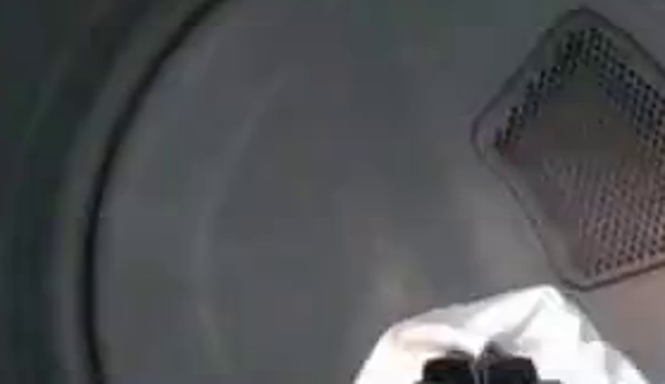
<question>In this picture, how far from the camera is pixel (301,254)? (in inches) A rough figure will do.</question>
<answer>29 inches, roughly.</answer>
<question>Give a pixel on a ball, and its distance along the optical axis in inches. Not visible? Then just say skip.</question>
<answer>skip</answer>
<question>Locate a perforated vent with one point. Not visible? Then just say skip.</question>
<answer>(608,151)</answer>
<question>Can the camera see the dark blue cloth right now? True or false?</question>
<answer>False.</answer>
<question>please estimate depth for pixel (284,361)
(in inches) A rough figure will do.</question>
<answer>I'd say 29 inches.</answer>
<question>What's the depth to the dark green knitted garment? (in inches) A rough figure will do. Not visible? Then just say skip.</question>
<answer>skip</answer>
